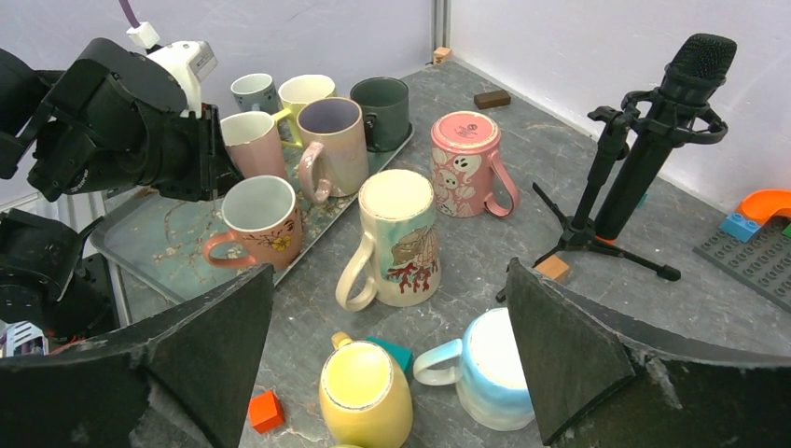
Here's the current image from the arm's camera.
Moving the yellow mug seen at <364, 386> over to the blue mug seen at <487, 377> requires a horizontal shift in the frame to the right.
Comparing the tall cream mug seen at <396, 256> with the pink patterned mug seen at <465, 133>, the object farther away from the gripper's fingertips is the pink patterned mug.
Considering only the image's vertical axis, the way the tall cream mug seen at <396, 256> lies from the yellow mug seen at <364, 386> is up.
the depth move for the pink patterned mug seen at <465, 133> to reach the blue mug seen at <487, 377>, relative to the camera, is closer
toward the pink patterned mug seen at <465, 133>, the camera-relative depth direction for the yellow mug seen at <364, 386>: farther
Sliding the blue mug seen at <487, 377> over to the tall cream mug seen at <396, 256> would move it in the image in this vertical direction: up.
